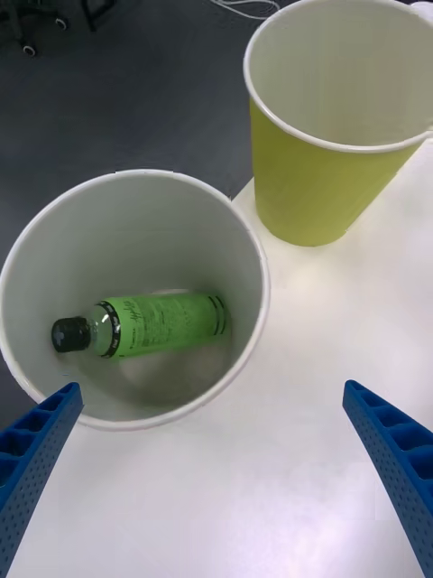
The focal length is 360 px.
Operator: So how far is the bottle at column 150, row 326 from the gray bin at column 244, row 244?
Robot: The vector from the bottle at column 150, row 326 to the gray bin at column 244, row 244 has a length of 13.6 centimetres.
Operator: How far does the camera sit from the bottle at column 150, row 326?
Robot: The bottle at column 150, row 326 sits 36.4 centimetres from the camera.
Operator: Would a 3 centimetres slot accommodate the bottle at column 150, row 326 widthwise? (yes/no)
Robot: no
